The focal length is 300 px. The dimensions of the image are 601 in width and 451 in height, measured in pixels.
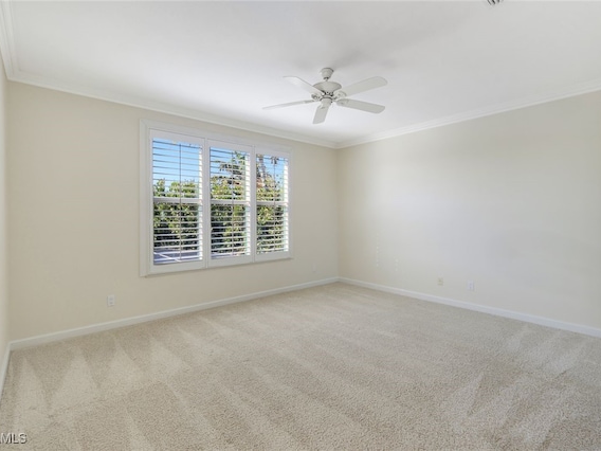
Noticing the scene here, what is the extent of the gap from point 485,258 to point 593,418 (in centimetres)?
238

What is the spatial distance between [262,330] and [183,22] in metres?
2.97

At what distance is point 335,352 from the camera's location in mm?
2912

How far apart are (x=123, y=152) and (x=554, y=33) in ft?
13.8

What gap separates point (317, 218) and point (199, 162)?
2.43m

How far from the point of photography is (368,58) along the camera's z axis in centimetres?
270

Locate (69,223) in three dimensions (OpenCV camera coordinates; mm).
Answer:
(-2435, -17, 3125)

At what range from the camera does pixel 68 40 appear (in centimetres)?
237

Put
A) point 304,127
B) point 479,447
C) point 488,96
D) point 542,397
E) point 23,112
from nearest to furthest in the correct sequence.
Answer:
point 479,447
point 542,397
point 23,112
point 488,96
point 304,127

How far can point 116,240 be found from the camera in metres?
3.44

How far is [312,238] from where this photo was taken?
5.59m

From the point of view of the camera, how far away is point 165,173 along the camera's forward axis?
3.80m

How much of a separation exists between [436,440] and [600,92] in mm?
3863

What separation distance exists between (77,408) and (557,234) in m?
4.84

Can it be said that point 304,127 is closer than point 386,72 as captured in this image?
No

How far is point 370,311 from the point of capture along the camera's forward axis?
4.14 m

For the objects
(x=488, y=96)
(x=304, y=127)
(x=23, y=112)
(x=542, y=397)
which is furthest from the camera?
(x=304, y=127)

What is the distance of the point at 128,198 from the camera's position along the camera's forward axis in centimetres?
352

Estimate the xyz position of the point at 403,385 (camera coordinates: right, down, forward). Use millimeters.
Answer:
(780, 1217, 2331)

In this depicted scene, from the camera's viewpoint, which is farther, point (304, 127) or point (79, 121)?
point (304, 127)

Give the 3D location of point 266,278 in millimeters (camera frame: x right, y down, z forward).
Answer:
(-561, 861, 4884)

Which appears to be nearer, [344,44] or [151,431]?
[151,431]

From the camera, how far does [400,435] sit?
5.90ft
